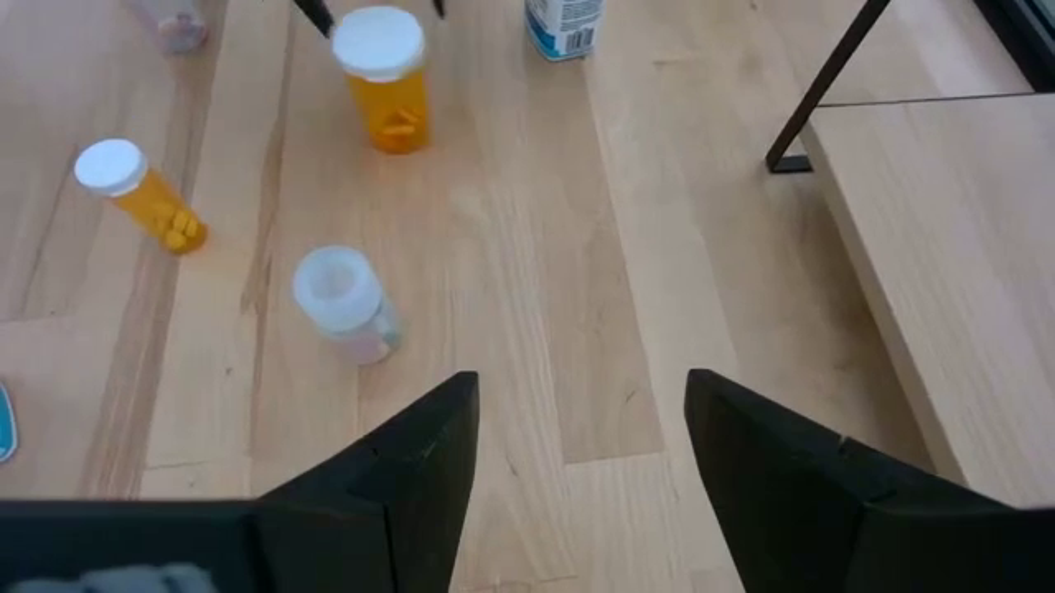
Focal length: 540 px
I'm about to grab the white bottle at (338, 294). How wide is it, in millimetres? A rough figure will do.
29 millimeters.

